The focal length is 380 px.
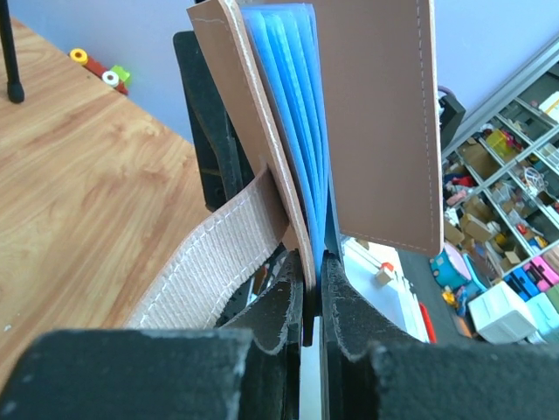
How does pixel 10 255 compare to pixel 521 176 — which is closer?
pixel 10 255

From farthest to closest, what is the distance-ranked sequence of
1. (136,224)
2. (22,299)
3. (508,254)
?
(508,254)
(136,224)
(22,299)

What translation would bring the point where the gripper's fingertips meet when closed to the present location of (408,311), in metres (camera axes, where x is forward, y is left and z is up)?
(0.771, -0.311, -0.235)

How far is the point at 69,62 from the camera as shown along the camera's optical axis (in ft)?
2.27

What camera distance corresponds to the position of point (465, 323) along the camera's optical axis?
362.8 centimetres

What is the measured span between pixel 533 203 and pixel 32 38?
5.25 meters

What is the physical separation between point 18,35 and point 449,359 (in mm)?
813

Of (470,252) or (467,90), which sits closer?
(467,90)

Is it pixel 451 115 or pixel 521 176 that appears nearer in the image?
pixel 451 115

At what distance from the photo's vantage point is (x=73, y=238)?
0.47 meters

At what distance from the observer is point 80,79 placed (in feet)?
2.23

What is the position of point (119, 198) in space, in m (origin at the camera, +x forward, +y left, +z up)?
(0.555, 0.224, 0.016)

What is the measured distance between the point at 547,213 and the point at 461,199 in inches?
44.40

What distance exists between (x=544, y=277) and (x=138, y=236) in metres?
4.36

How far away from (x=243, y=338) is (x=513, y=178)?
5.78m

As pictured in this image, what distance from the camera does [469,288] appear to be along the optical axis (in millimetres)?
3737

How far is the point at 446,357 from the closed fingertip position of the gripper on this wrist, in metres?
0.12

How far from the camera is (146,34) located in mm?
723

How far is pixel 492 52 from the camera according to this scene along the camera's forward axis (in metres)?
0.67

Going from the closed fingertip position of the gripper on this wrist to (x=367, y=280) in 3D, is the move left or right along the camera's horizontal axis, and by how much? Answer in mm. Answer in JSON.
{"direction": "right", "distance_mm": 196}

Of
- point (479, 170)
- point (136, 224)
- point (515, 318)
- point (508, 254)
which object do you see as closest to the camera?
point (136, 224)

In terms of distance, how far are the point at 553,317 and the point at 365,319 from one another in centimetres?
429.6

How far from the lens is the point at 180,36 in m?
0.21

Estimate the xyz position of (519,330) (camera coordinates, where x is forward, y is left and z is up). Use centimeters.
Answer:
(332.3, -226.2, -113.6)

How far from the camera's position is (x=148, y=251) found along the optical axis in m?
0.53

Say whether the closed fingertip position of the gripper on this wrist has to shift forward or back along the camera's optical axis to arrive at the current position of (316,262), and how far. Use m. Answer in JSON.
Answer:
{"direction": "back", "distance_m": 0.033}

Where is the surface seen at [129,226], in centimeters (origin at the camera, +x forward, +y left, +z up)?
(53.3, 20.1, -2.2)
